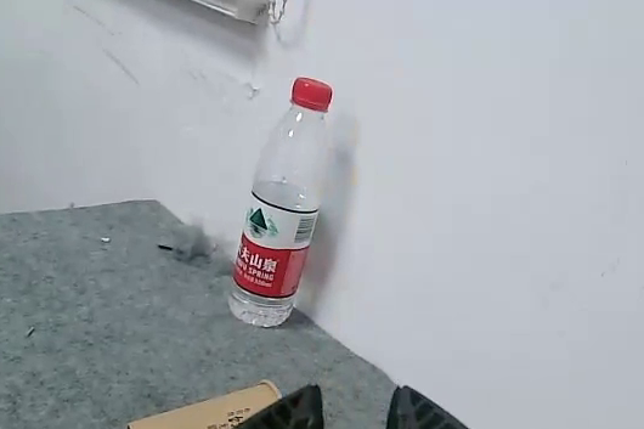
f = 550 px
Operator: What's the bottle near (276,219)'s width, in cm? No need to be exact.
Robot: 6
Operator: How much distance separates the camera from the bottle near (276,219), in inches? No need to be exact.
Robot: 20
